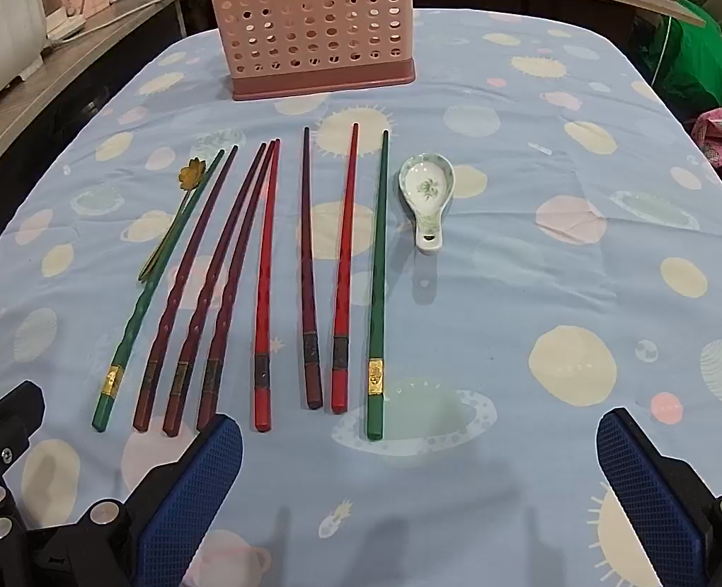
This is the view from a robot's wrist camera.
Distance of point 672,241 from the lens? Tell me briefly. The distance from the camera to point 672,241 is 9.6 inches.
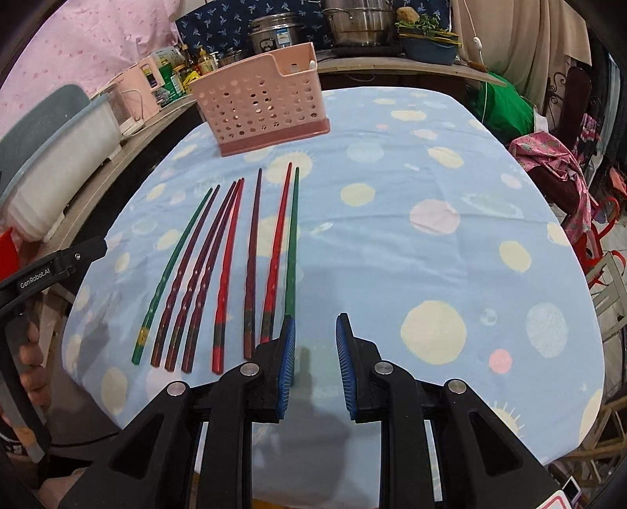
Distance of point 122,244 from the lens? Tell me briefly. The distance from the camera to point 122,244 is 11.4 inches.
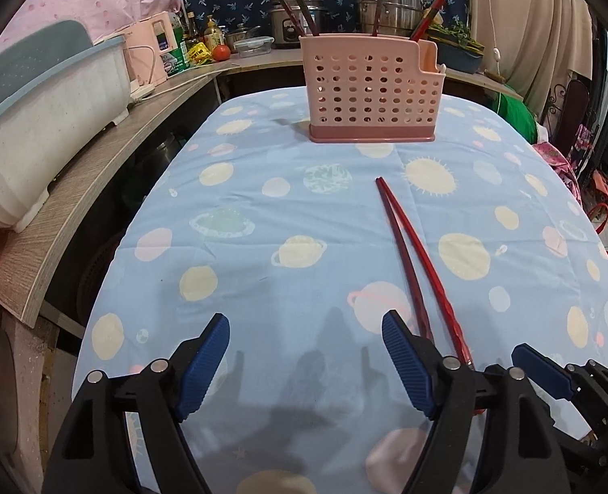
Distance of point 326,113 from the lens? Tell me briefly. The distance from the camera to point 326,113 is 11.1 inches.
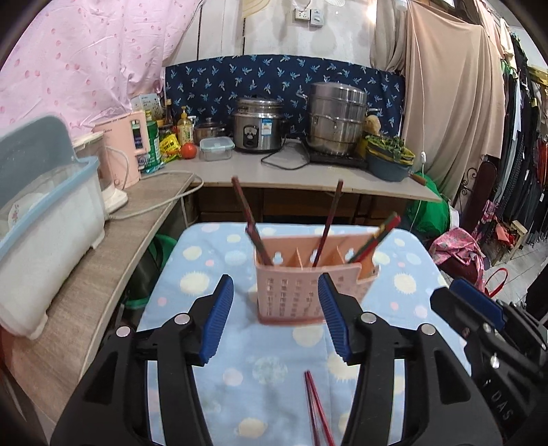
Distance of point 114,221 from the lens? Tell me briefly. The distance from the camera to point 114,221 is 16.8 inches.
